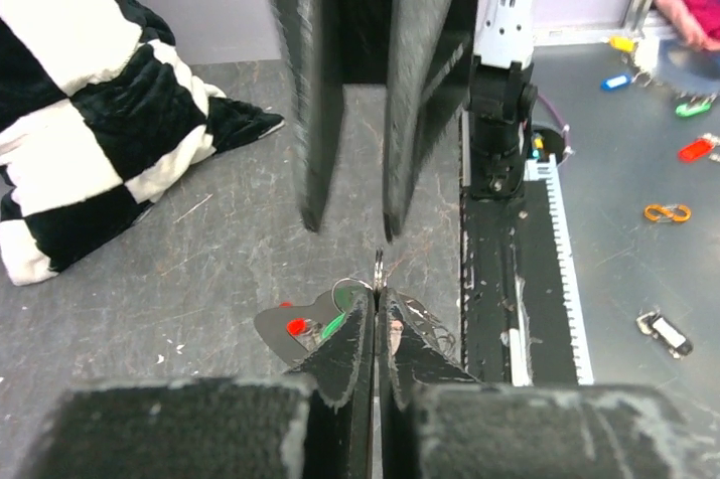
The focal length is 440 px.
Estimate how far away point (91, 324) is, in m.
0.551
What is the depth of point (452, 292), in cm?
51.6
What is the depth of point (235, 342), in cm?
51.2
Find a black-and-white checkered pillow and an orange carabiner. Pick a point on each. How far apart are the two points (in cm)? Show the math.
Black-and-white checkered pillow: pixel (86, 116), depth ≈ 54.7 cm
Orange carabiner: pixel (665, 213), depth ≈ 53.4 cm
Difference in the image plane ≈ 73.6 cm
Depth difference = 54.7 − 53.4 = 1.3 cm
Distance = √(difference in the image plane² + depth difference²) = √(73.6² + 1.3²) = 73.6 cm
